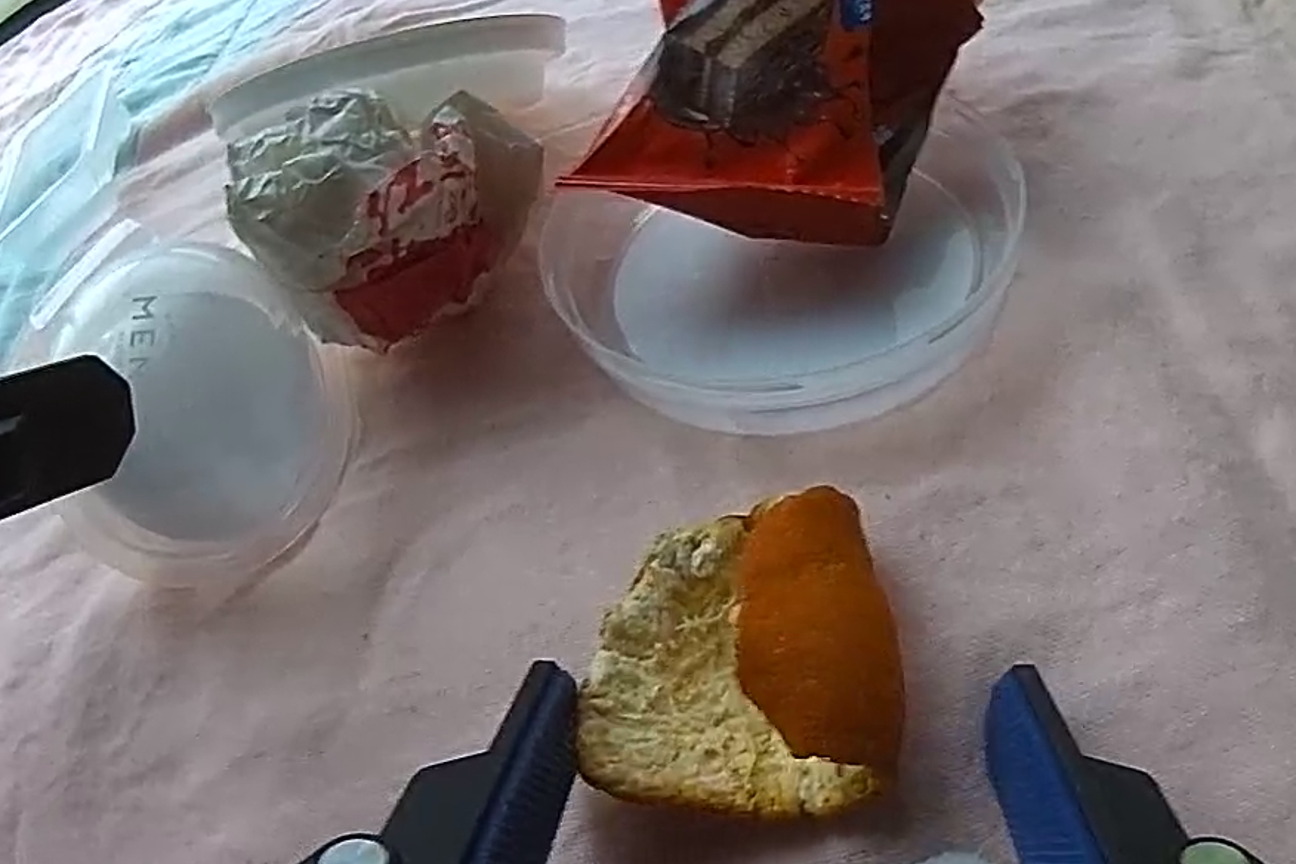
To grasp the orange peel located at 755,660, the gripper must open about 4.1 centimetres.
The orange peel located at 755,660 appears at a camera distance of 11.0 centimetres.
